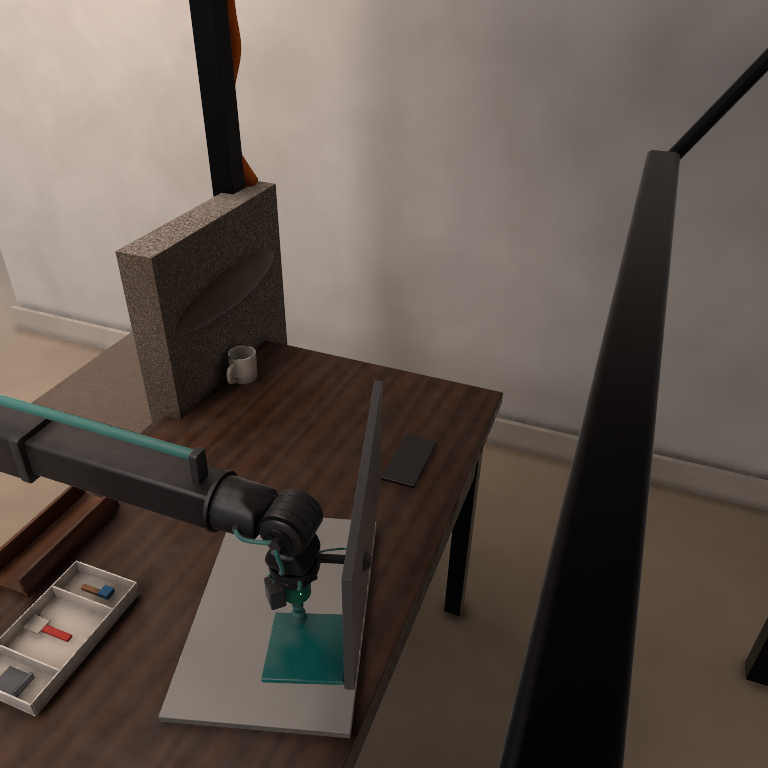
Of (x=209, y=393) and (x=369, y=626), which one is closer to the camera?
(x=369, y=626)

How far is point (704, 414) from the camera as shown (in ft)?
7.983

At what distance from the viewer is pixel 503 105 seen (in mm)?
2139

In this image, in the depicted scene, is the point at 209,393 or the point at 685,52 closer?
the point at 209,393

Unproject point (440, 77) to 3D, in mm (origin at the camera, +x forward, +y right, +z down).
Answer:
(2164, 178, -966)

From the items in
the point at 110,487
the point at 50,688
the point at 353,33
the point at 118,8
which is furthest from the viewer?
the point at 118,8

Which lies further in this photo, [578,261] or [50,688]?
[578,261]

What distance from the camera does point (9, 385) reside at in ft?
10.086

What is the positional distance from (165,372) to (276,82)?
1315 mm

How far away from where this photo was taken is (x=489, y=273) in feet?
8.042

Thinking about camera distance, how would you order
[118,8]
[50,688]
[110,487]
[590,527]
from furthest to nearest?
1. [118,8]
2. [50,688]
3. [110,487]
4. [590,527]

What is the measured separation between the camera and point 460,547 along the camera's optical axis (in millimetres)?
1929

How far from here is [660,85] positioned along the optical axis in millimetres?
1958

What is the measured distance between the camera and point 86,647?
1.078m

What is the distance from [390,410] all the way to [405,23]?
1.268 metres

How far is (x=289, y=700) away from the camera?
101.6 centimetres

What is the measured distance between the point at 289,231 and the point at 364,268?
13.00 inches

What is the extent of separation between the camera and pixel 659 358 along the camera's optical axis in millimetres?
673

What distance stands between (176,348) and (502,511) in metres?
1.397

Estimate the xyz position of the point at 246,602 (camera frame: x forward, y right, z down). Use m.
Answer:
(1.161, -0.233, 0.370)

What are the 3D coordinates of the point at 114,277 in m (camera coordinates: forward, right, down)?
(3.134, -1.231, -0.486)

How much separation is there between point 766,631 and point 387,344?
160.4 centimetres

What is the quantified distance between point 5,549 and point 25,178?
7.708 ft
